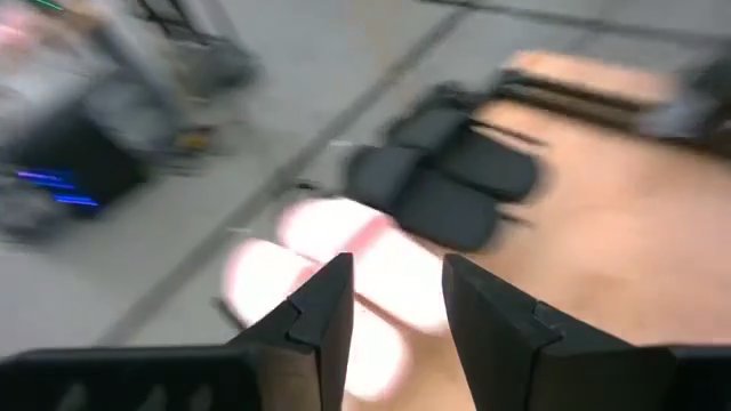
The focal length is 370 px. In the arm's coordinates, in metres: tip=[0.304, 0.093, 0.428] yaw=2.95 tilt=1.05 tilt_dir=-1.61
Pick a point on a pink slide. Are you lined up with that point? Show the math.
Pink slide: at (328, 227)
Going straight down, the gripper lands: below the image
Error right in the image ≈ -0.128 m
Error up in the image ≈ 0.214 m
Image right, in the arm's axes = (cos(yaw), sin(yaw)) = (cos(2.95), sin(2.95)) = (-0.982, 0.190)
Image up, in the arm's axes = (-sin(yaw), cos(yaw)) = (-0.190, -0.982)
Move = error right * image right + error up * image up = -0.128 * (-0.982, 0.190) + 0.214 * (-0.190, -0.982) = (0.085, -0.234) m
Target = tip + move = (0.304, 0.093) + (0.085, -0.234) = (0.389, -0.141) m
Distance to move = sqrt(0.085^2 + (-0.234)^2) = 0.249 m
Lined up (within 0.02 m)? 0.249 >= 0.02, so no
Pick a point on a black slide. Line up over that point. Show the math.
Black slide: at (498, 170)
Going straight down, the gripper lands: below the image
Error right in the image ≈ 0.086 m
Error up in the image ≈ 0.272 m
Image right, in the arm's axes = (cos(yaw), sin(yaw)) = (cos(2.95), sin(2.95)) = (-0.982, 0.190)
Image up, in the arm's axes = (-sin(yaw), cos(yaw)) = (-0.190, -0.982)
Move = error right * image right + error up * image up = 0.086 * (-0.982, 0.190) + 0.272 * (-0.190, -0.982) = (-0.136, -0.251) m
Target = tip + move = (0.304, 0.093) + (-0.136, -0.251) = (0.168, -0.158) m
Distance to move = sqrt((-0.136)^2 + (-0.251)^2) = 0.285 m
Already lined up (within 0.02 m)? 0.285 >= 0.02, so no
